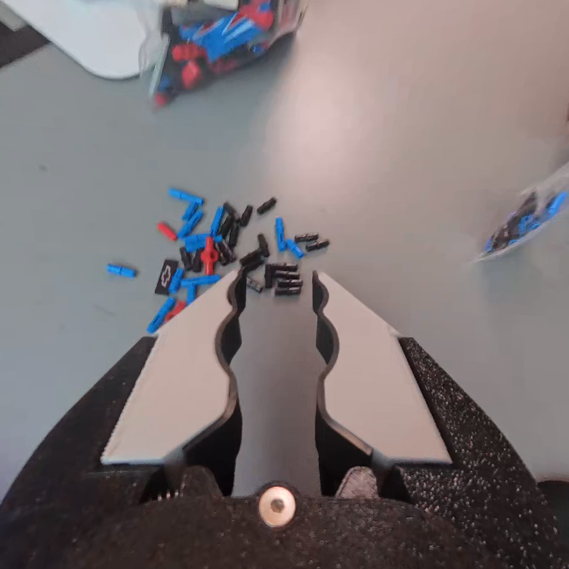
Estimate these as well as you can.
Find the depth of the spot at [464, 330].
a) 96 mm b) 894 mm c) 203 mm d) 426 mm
c
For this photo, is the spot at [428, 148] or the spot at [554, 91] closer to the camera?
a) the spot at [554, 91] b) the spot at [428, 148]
b
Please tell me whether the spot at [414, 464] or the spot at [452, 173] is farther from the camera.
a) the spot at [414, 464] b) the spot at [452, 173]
b
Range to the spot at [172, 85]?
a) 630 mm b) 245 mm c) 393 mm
b
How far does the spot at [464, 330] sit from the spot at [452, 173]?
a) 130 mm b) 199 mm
a
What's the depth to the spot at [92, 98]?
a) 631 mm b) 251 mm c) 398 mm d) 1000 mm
b
